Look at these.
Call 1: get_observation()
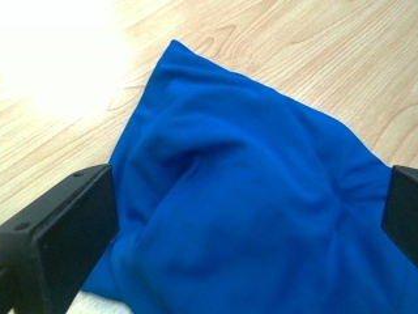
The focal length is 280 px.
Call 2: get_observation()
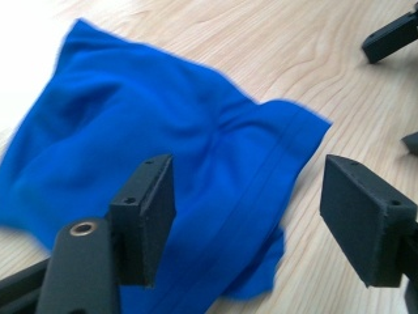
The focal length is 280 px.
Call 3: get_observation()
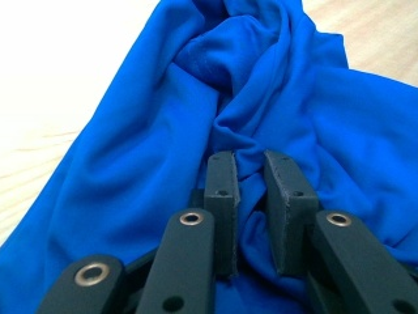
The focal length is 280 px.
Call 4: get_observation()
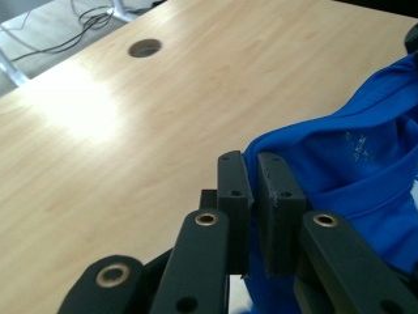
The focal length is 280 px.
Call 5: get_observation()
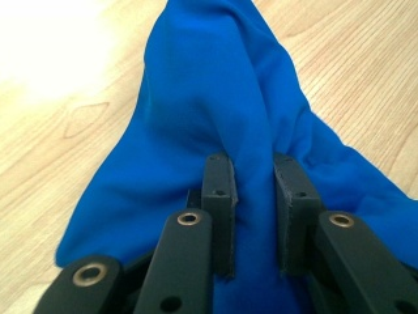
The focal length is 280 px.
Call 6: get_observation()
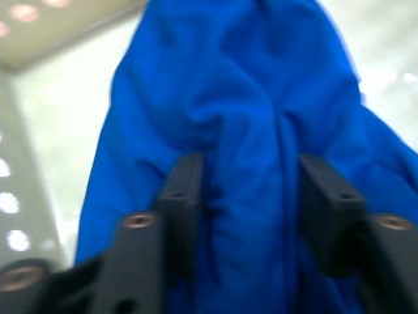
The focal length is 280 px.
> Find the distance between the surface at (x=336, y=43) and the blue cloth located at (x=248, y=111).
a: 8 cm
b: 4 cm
b
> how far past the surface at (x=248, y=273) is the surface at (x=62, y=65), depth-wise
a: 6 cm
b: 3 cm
a
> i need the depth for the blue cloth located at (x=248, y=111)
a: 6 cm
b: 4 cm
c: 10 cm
c
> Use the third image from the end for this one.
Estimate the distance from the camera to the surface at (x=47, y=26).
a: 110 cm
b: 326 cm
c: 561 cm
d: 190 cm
d
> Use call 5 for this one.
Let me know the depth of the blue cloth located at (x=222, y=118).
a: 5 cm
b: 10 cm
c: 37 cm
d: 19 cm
b
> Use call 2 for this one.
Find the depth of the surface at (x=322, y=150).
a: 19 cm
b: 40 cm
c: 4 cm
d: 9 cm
a
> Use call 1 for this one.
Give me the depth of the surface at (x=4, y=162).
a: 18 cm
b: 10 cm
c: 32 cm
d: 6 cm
a
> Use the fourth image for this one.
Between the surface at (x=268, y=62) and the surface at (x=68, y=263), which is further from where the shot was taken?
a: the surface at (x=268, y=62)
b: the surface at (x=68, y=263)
a
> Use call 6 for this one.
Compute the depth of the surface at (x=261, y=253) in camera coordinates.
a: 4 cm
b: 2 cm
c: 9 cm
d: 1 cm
c
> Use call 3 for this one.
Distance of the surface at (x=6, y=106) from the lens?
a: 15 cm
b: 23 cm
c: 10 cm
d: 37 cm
a
